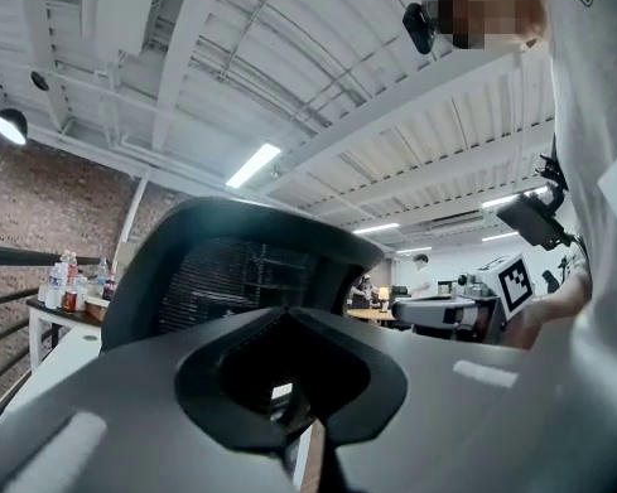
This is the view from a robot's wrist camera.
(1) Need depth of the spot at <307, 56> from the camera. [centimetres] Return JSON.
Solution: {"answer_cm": 122.8}
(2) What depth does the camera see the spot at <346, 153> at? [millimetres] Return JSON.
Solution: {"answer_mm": 2631}
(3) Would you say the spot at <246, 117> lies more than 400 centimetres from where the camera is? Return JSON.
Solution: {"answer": false}
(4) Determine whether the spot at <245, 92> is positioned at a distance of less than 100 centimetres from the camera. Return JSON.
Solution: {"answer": false}
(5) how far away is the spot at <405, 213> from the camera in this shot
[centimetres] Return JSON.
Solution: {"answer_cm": 450.8}
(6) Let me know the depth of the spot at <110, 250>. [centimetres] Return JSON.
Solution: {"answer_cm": 199.0}
